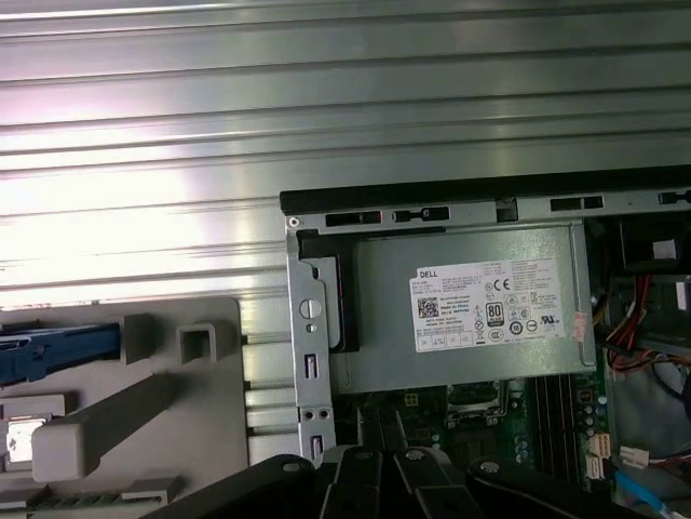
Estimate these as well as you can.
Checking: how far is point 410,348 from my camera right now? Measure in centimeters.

~21.6 cm

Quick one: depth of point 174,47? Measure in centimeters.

~38.0 cm

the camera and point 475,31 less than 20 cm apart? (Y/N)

N

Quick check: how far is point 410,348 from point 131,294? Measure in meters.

~0.270 m

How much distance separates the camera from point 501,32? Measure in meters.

~0.388 m

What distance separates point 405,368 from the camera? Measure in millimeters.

~216 mm

